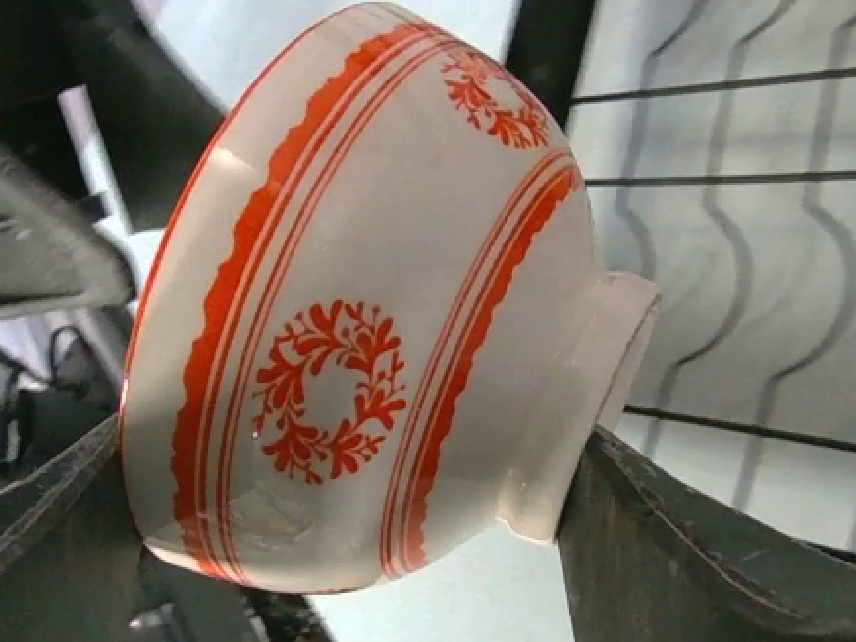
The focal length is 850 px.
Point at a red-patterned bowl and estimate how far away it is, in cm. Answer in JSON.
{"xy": [387, 344], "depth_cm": 11.2}
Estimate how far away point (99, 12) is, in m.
0.26
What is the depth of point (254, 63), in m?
0.59
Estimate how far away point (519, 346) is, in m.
0.12
